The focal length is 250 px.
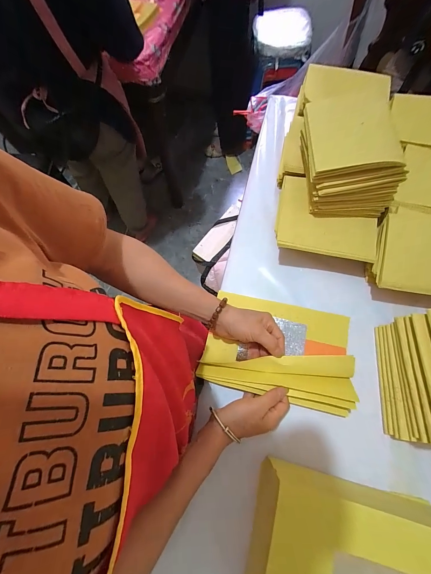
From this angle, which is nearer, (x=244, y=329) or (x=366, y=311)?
(x=244, y=329)

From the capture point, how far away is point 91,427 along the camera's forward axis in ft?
0.480

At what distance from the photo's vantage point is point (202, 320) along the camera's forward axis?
38.2 cm

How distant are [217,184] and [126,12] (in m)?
1.155

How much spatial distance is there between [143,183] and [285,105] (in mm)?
1266

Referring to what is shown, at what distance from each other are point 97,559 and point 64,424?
0.255 ft

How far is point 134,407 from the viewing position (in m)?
0.168

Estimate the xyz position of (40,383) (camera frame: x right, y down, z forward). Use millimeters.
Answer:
(-94, 52, 136)

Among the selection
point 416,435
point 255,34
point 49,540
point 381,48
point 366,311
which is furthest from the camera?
point 255,34

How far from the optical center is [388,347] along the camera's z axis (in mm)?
395

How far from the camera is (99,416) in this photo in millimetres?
150

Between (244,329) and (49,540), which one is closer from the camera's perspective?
(49,540)

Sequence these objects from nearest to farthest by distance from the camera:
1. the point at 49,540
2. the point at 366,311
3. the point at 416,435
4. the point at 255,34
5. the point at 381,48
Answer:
the point at 49,540 → the point at 416,435 → the point at 366,311 → the point at 381,48 → the point at 255,34

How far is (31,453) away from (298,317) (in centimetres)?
39.2

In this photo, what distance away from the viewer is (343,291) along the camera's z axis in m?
0.457

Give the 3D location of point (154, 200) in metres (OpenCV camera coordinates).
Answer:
(-0.399, -0.566, 1.659)

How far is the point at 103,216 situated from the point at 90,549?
0.286m

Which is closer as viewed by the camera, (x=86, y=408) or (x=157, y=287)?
(x=86, y=408)

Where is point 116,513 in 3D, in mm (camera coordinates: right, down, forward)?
(-59, 135, 150)

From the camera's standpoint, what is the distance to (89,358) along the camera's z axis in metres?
0.152

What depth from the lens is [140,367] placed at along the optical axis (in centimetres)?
17.8

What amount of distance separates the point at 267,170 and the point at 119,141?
0.617 metres

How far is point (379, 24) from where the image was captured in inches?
33.06
